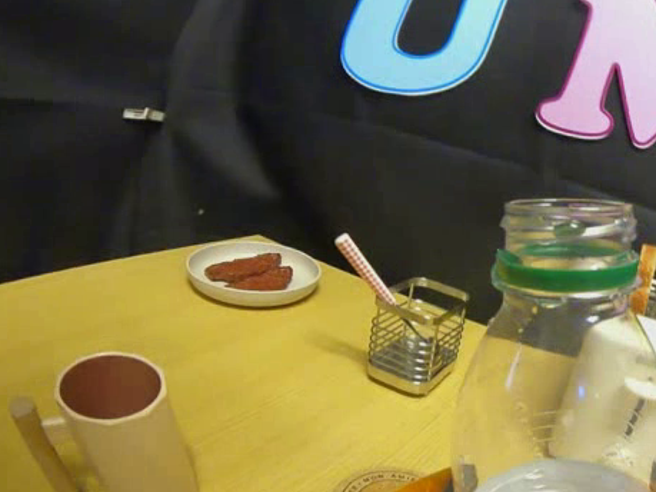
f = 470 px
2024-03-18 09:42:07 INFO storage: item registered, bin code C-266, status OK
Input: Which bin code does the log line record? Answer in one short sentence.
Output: The bin code recorded is C-266.
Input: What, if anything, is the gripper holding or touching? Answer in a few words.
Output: Nothing that can be seen.
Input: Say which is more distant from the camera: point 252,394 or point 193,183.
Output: point 193,183
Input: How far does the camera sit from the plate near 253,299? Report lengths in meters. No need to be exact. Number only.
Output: 0.63
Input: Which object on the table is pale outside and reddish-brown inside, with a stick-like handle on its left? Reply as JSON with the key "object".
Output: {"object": "mug"}
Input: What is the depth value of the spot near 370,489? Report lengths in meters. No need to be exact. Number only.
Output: 0.28
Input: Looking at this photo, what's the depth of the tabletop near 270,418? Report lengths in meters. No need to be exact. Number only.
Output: 0.39
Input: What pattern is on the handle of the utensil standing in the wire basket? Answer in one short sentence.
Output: The handle has a red and white checked pattern.
